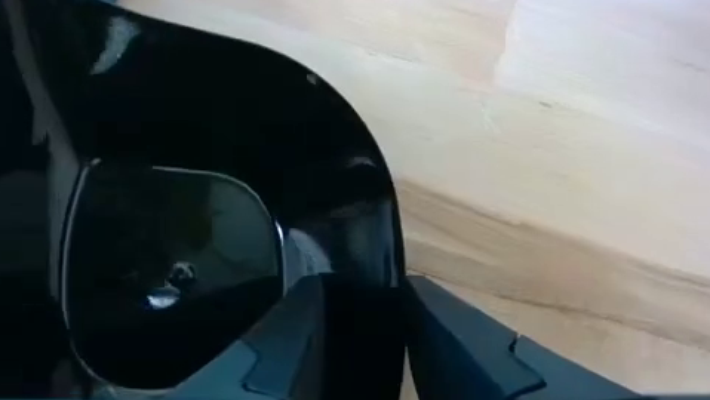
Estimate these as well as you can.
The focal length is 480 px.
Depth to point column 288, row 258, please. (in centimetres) Close to 11.3 cm.
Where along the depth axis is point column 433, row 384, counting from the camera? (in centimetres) Somewhere near 8.6 cm.
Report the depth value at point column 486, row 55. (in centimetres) The depth is 12.7 cm.
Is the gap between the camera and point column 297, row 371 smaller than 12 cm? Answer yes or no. Yes.
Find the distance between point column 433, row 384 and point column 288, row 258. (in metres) 0.045 m or so.
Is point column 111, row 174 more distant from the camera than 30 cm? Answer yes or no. No.
